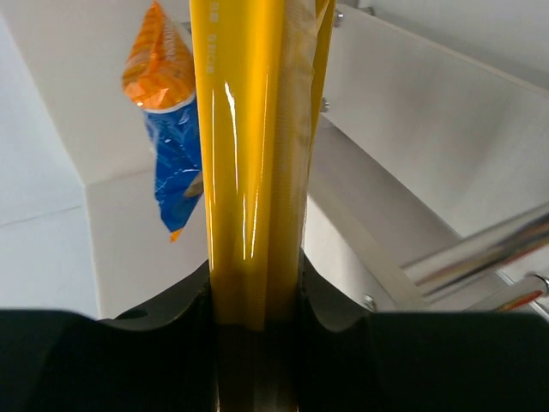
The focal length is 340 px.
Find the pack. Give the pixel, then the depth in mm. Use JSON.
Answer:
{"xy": [253, 154], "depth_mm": 89}

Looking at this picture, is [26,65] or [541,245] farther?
[26,65]

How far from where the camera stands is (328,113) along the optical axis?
26.53 inches

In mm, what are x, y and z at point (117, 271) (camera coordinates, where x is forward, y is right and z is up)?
(508, -237, -95)

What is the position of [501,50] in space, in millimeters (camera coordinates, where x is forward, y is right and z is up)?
(408, 278, 195)

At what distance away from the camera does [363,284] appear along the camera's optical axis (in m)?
0.174

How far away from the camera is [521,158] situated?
0.358 metres

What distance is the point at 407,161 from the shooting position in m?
0.514

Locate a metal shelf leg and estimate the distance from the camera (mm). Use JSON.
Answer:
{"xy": [480, 257], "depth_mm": 188}

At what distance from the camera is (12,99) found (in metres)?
0.509

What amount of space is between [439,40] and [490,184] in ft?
0.750

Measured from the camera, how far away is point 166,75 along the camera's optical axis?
0.325m

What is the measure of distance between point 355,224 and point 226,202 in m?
0.110

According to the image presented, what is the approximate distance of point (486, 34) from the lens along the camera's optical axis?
16.53 inches

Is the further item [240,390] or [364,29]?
[364,29]

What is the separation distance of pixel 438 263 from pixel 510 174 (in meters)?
0.268

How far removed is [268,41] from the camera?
0.084m

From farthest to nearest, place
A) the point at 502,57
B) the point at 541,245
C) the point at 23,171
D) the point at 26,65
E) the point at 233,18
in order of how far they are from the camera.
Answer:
the point at 23,171
the point at 26,65
the point at 502,57
the point at 541,245
the point at 233,18

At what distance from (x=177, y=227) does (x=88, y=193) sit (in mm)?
296
